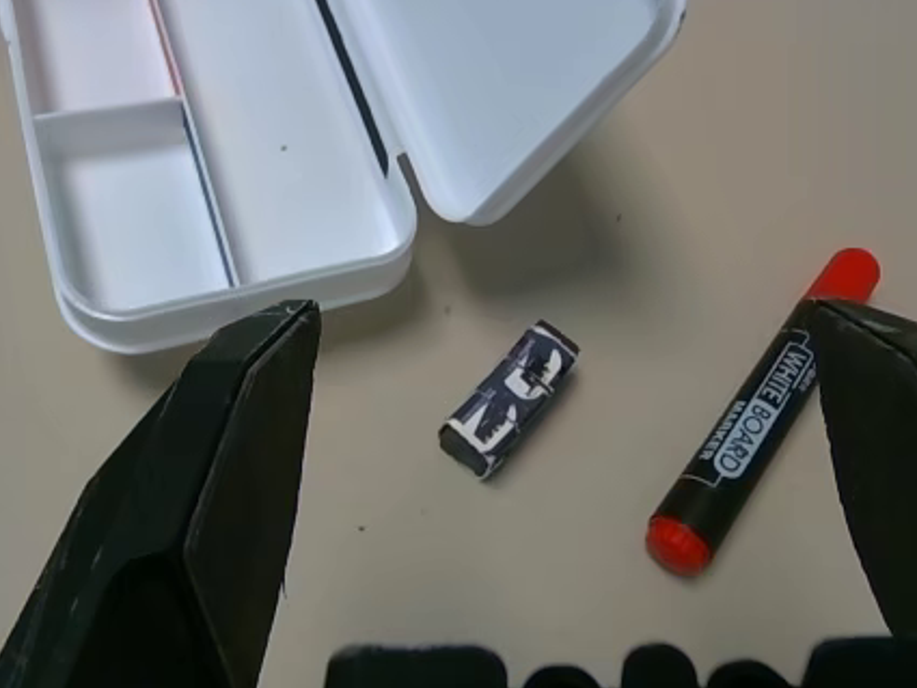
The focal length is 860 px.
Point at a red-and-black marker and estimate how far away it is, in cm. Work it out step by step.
Location: (713, 488)
Edges: (739, 393), (791, 424)
Apparent size = sqrt((791 - 739)**2 + (424 - 393)**2) = 61 px
Actual size ~ 1.6 cm
Distance = focal length * actual size / apparent size = 860 * 1.6 / 61 = 22.6 cm
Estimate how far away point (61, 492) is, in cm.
19.4
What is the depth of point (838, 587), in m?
0.225
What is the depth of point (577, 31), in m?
0.203
